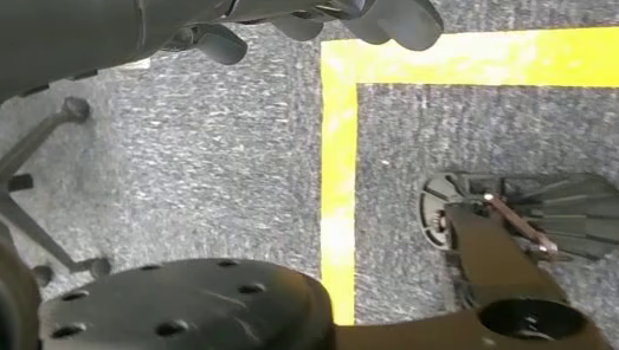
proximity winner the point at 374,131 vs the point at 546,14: the point at 546,14
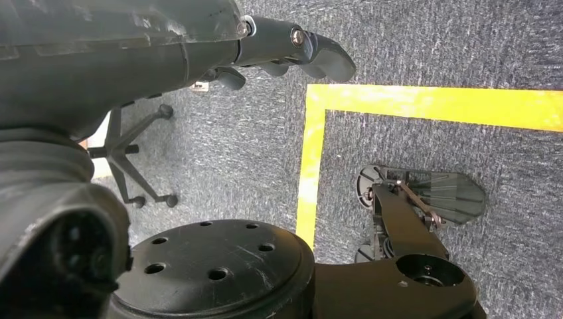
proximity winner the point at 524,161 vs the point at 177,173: the point at 524,161
